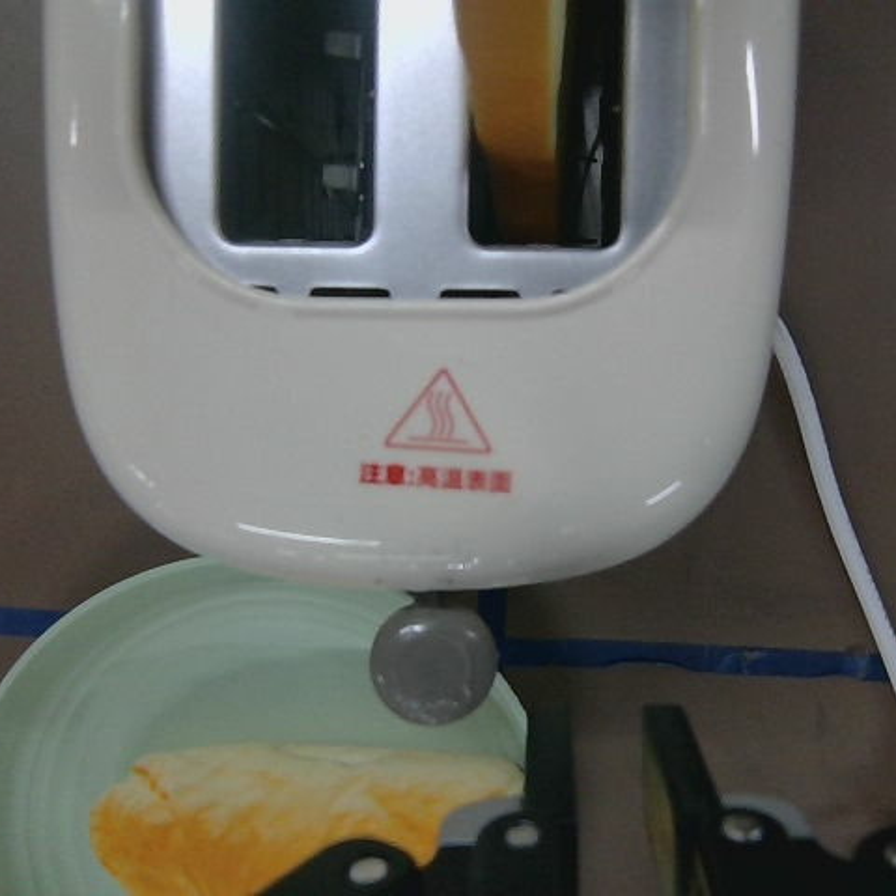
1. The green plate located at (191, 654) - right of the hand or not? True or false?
False
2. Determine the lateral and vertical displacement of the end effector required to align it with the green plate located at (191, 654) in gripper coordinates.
Left: 132 millimetres, down: 24 millimetres
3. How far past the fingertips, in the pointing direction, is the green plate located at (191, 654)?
Approximately 133 millimetres
